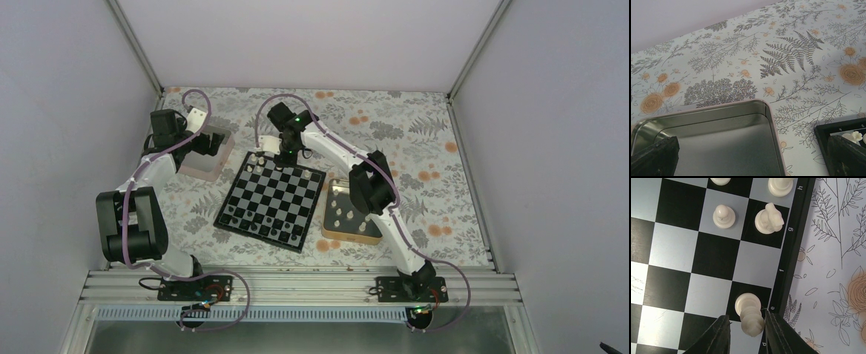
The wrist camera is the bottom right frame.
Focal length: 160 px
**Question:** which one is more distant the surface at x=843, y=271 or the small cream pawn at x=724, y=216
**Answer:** the surface at x=843, y=271

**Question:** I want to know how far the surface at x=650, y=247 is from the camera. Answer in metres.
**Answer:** 0.115 metres

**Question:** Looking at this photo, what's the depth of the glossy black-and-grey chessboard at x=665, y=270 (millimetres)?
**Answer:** 117 millimetres

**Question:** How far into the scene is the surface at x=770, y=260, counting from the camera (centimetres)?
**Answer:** 12.2 centimetres

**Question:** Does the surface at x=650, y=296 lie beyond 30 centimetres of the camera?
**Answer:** no

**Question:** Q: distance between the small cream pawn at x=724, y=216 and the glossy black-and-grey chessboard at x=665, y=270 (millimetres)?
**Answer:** 61 millimetres

